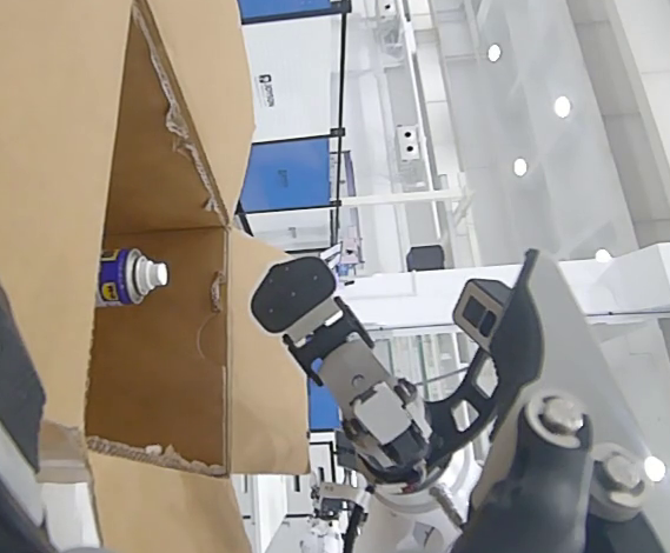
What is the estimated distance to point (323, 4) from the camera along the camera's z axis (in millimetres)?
3068

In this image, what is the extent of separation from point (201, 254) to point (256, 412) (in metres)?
0.158

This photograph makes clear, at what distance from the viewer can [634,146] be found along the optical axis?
673.8 centimetres

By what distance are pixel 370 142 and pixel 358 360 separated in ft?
23.176

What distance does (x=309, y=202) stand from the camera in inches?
215.73

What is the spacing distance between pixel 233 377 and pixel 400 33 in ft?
24.910

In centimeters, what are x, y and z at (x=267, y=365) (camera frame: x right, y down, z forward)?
(-6.6, 8.8, 56.6)

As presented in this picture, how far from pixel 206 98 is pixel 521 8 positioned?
27.091 feet

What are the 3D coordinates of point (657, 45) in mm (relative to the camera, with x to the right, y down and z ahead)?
(3476, -2503, 6310)

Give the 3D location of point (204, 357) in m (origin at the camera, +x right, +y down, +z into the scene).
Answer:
(-0.118, 0.074, 0.512)

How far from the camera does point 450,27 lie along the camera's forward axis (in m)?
7.916

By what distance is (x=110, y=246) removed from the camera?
549 mm

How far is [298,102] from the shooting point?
3945 millimetres

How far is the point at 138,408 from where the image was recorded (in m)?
0.500

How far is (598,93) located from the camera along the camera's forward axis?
6930 mm

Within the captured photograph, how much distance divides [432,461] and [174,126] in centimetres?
29.1

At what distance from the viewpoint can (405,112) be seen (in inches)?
287.77
